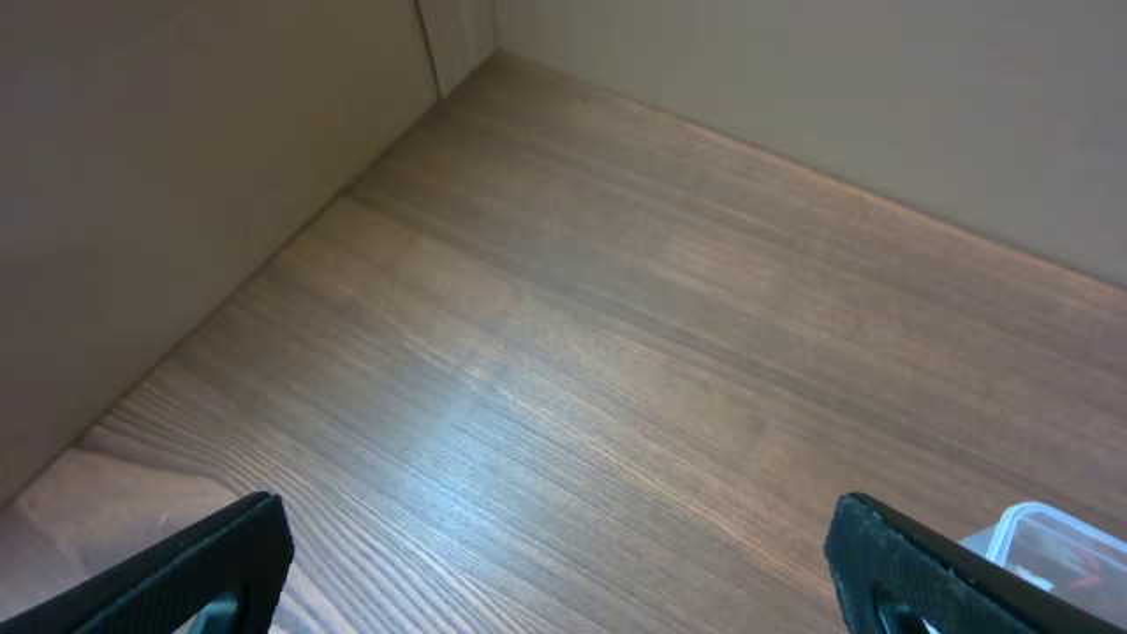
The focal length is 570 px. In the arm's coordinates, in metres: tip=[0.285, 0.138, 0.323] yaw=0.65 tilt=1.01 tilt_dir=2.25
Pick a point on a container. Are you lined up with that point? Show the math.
Container: at (1050, 548)
Spot straight below the gripper: (580, 629)
Offset right in the picture ≈ 0.286 m
Offset up in the picture ≈ 0.043 m
Picture right, in the arm's axes = (cos(yaw), sin(yaw)) = (cos(0.65), sin(0.65)) = (0.796, 0.605)
Picture up, in the arm's axes = (-sin(yaw), cos(yaw)) = (-0.605, 0.796)
Move = offset right × picture right + offset up × picture up = 0.286 × (0.796, 0.605) + 0.043 × (-0.605, 0.796) = (0.202, 0.207) m
Target = tip + move = (0.285, 0.138) + (0.202, 0.207) = (0.487, 0.345) m
Length of the move = √(0.202² + 0.207²) = 0.289 m
Lined up (within 0.02 m)? 0.289 ≥ 0.02, so no
